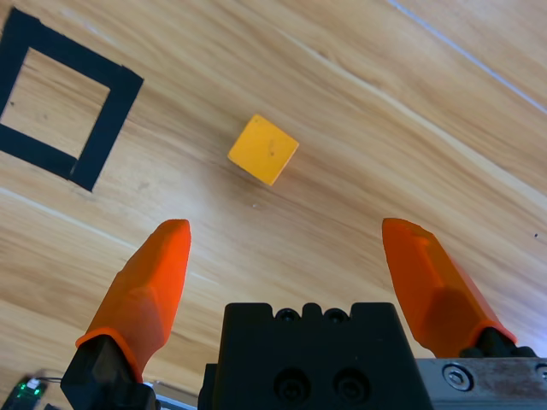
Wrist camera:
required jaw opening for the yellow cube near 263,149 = 1.6 inches
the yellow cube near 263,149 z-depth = 9.9 inches
